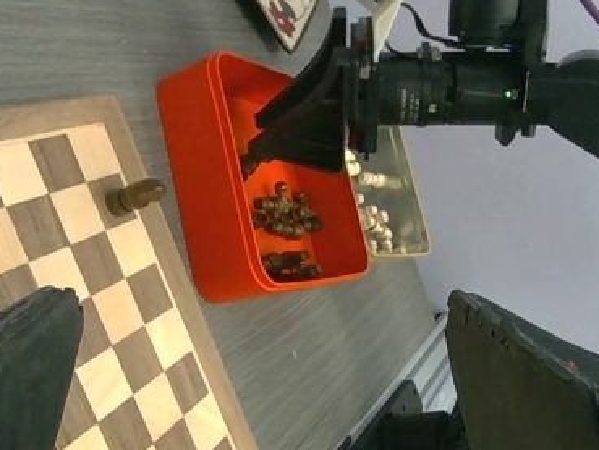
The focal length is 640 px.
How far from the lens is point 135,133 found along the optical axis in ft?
1.486

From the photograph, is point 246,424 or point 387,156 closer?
point 246,424

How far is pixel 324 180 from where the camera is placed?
0.618 metres

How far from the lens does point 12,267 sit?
31.1 centimetres

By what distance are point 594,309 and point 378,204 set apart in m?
0.317

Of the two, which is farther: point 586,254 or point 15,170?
point 586,254

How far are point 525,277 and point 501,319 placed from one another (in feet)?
2.588

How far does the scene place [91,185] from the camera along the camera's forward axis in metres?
0.371

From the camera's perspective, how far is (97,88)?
433 millimetres

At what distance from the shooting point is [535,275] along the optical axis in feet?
2.795

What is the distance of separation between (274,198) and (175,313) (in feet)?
0.645

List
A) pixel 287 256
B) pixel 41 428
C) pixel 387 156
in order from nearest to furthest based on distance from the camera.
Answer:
pixel 41 428 → pixel 287 256 → pixel 387 156

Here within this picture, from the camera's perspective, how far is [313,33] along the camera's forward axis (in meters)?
0.776

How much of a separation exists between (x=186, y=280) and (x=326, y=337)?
0.222 m

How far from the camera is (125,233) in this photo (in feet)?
1.261

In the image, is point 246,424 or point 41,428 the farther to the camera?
point 246,424

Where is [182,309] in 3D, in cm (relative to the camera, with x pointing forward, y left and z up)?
(41.0, 7.6, -5.5)

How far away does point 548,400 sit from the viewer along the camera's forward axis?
0.316ft

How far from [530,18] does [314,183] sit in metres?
0.249

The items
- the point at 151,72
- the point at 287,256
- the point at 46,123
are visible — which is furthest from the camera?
the point at 287,256

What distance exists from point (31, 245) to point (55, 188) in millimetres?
39

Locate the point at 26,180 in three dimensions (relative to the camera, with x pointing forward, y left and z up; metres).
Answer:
(0.332, 0.145, 0.024)

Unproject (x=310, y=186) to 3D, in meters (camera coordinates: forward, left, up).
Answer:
(0.625, -0.010, 0.037)
